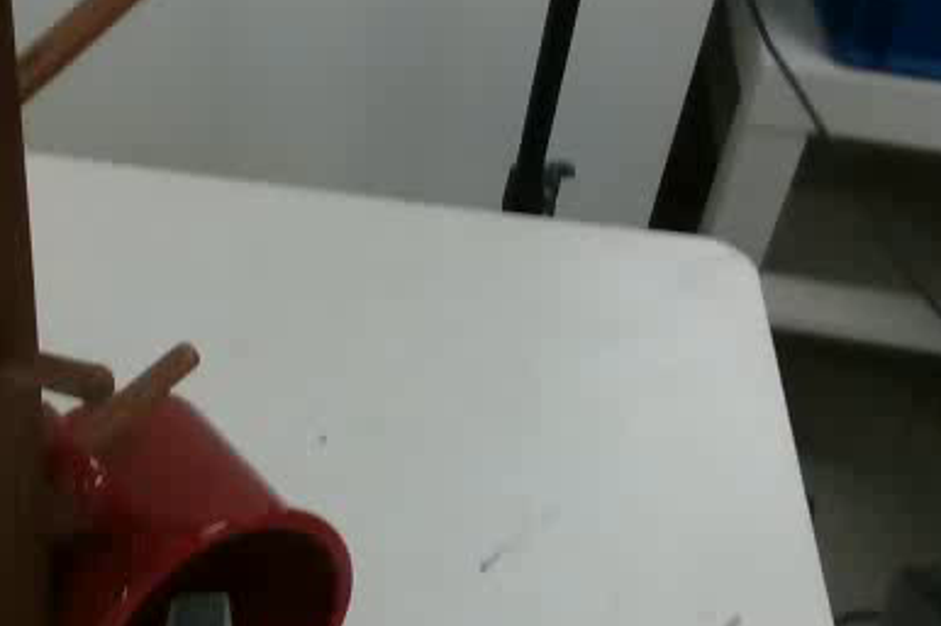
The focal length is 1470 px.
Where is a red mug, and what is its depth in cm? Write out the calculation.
Position in the image: (179, 515)
Edge pixels: (57, 570), (346, 550)
Span in the image = √((346 − 57)² + (570 − 550)²) = 290 px
Real span ≈ 9.4 cm
Distance = focal length × real span ÷ span in the image = 1470 × 9.4 ÷ 290 = 47.6 cm
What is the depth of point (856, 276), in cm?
139.2
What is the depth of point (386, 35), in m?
1.178
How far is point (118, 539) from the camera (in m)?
0.450
